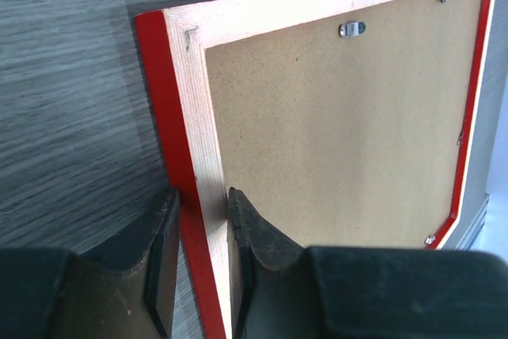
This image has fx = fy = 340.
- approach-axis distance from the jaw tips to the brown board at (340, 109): 8.1cm
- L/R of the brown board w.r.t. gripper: right
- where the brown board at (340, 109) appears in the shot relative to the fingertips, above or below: above
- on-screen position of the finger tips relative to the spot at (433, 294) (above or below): above
